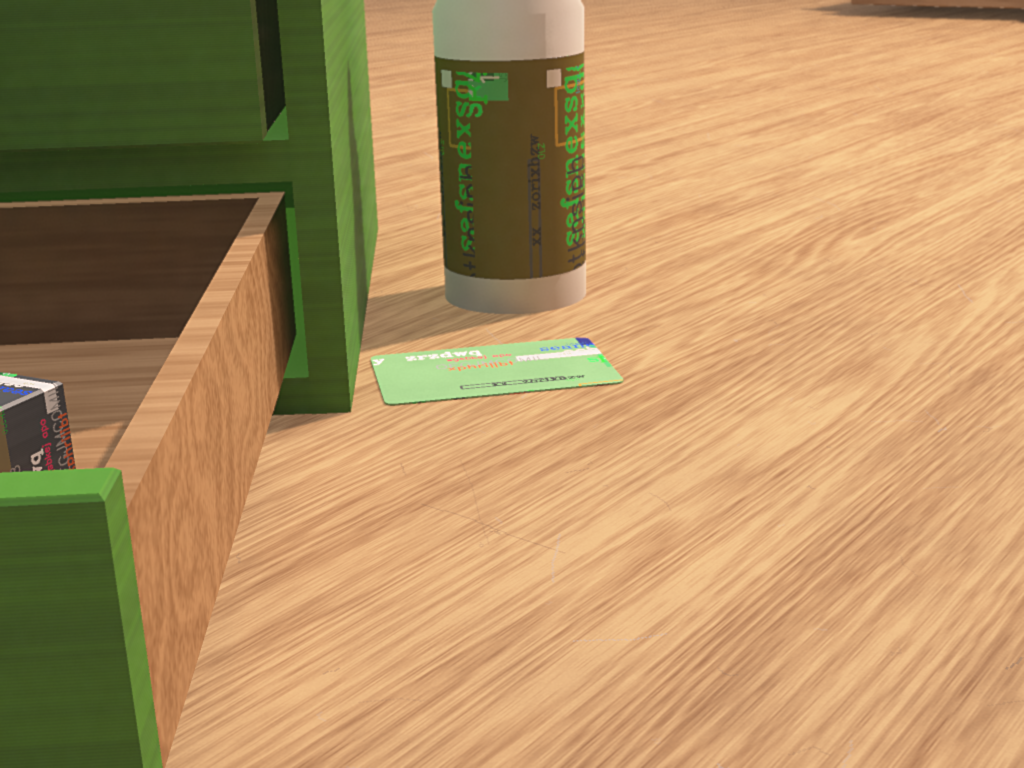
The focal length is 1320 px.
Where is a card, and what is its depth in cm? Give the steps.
Pixel: (492, 371)
Edge pixels: (378, 381), (607, 360)
Size in the image = √((607 - 378)² + (381 - 360)²) = 230 px
True size ≈ 8.6 cm
Distance = focal length × true size / size in the image = 1320 × 8.6 / 230 = 49.4 cm
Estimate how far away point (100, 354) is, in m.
0.467
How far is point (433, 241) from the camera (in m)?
0.680
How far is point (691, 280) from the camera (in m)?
0.597
